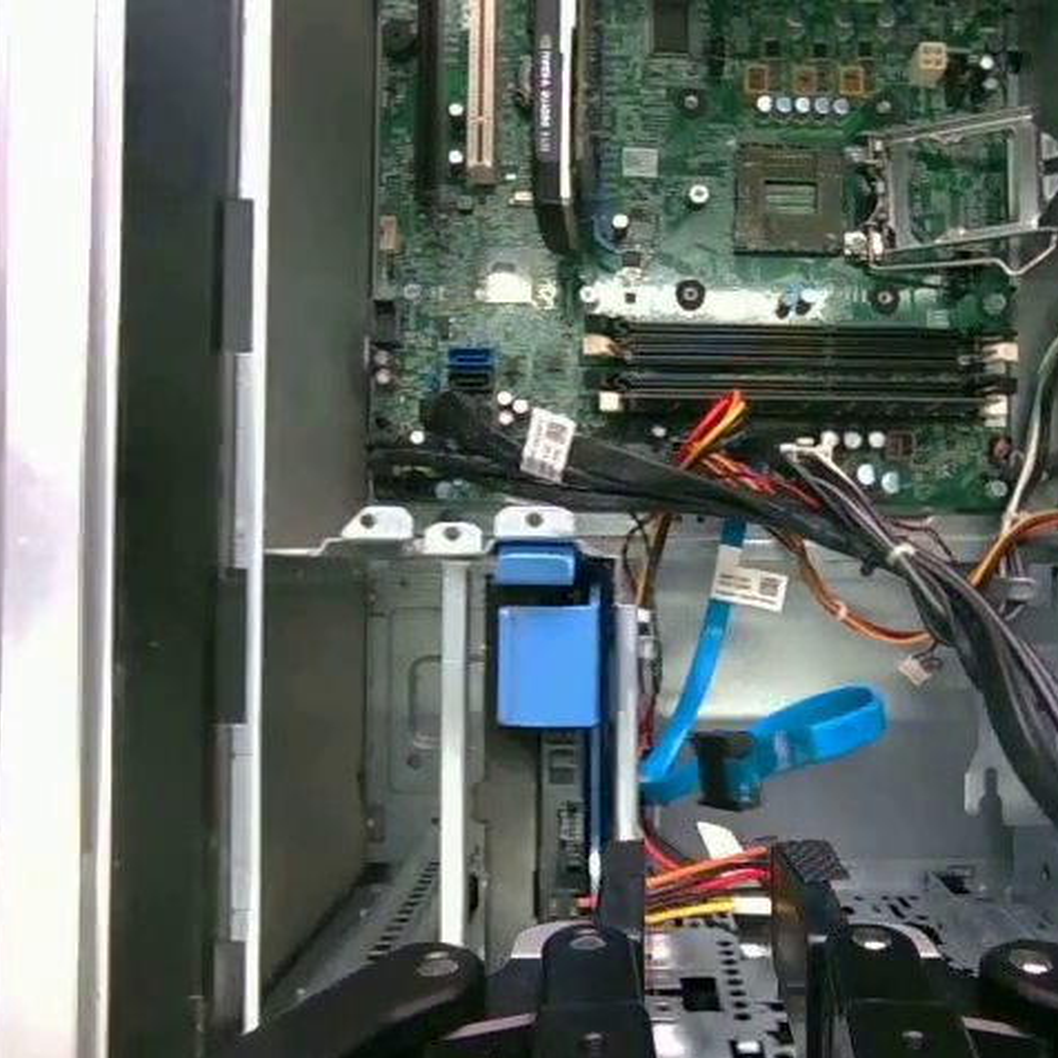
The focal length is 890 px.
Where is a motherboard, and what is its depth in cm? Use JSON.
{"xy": [654, 205], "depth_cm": 33.7}
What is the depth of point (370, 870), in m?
0.334
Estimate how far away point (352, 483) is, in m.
0.310
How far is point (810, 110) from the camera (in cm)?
33.8
